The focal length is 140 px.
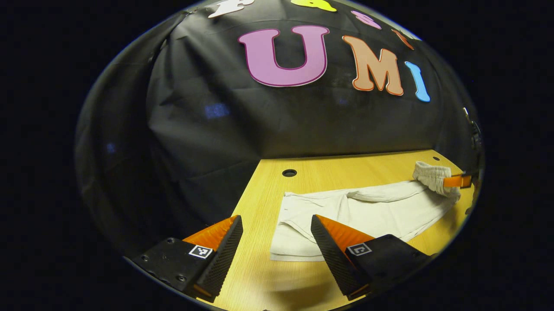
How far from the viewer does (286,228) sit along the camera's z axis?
240mm

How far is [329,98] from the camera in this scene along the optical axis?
423mm

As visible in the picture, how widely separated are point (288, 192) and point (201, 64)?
0.585m

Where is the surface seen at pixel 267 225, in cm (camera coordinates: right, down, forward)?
(-1.8, 15.8, 25.8)

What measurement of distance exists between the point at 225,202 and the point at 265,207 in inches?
16.14

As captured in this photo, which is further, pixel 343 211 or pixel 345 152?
pixel 345 152

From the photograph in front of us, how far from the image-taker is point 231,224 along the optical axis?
118mm

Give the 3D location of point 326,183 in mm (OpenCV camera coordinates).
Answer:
(150, 85, 394)

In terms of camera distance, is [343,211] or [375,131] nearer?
[343,211]

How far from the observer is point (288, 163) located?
54.8cm

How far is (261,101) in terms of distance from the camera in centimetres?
44.0

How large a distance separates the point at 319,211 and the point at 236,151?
404 millimetres

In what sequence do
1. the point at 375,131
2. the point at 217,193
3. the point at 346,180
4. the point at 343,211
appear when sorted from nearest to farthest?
the point at 343,211 < the point at 346,180 < the point at 375,131 < the point at 217,193

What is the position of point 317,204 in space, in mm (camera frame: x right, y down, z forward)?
(96, 124, 302)

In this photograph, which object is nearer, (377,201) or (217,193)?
(377,201)

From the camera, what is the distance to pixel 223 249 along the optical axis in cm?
7.5

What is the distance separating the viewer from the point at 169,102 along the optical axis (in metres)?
0.384

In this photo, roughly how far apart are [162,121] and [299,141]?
580 mm

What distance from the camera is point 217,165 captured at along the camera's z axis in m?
0.551

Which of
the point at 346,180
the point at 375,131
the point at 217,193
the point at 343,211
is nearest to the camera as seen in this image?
the point at 343,211

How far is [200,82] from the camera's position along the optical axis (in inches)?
14.94

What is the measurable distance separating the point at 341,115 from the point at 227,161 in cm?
49.7

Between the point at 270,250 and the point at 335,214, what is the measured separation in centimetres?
15.7
